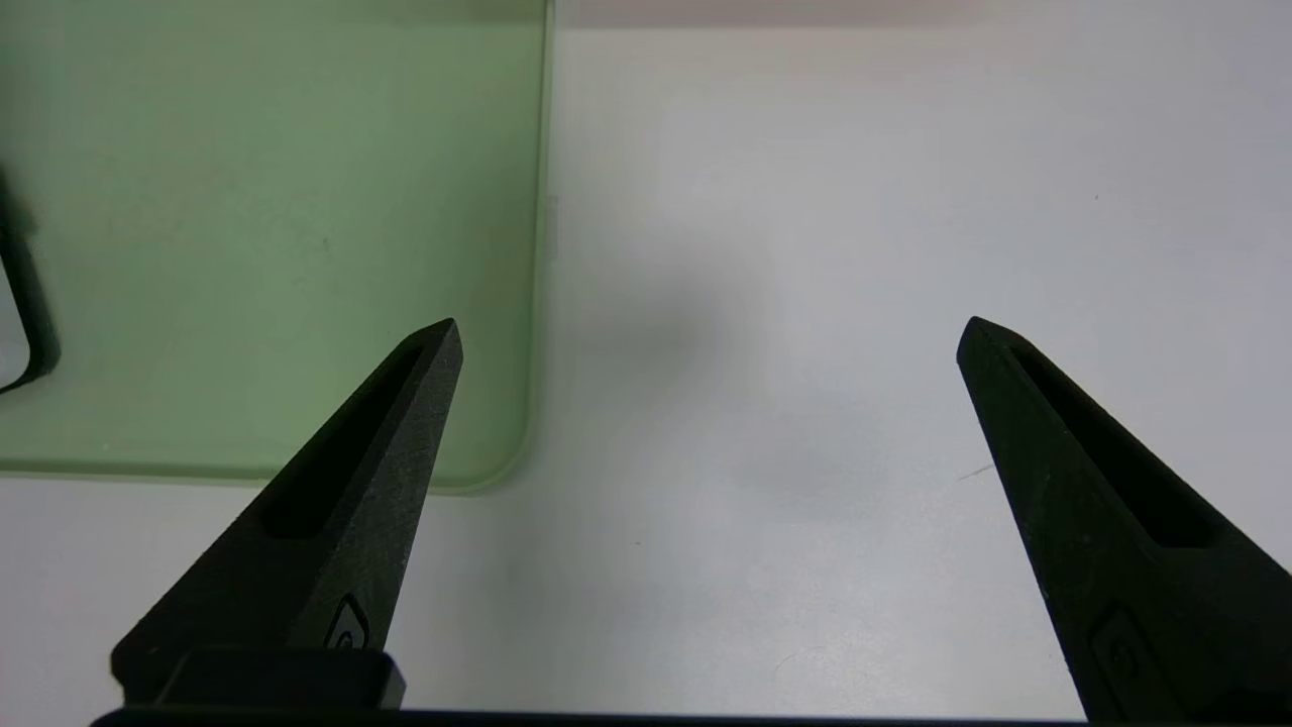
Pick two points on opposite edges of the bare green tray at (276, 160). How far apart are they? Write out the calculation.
Physical size ~ 25.5 cm
Edges: (35, 227), (539, 247)
Apparent size = sqrt((539 - 35)**2 + (247 - 227)**2) = 504 px
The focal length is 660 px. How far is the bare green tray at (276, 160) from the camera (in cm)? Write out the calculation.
Distance from the camera = focal length * physical size / apparent size = 660 * 25.5 / 504 = 33.4 cm
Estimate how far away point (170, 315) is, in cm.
31.5
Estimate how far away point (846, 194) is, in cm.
30.4
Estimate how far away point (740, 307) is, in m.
0.301
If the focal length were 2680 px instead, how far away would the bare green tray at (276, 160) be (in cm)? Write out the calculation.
Distance from the camera = focal length * physical size / apparent size = 2680 * 25.5 / 504 = 135.6 cm
